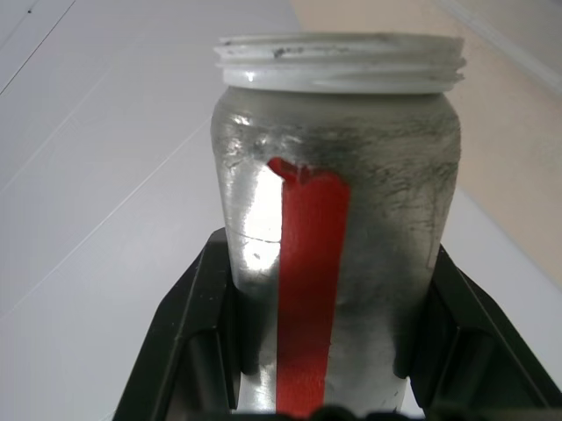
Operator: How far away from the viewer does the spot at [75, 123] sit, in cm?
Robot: 64.0
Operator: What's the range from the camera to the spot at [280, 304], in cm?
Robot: 6.3
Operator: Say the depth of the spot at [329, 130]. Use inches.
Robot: 2.1
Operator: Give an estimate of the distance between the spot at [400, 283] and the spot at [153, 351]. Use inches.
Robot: 1.7
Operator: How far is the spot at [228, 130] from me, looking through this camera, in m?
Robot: 0.059
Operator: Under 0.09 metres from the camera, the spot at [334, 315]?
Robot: Yes.
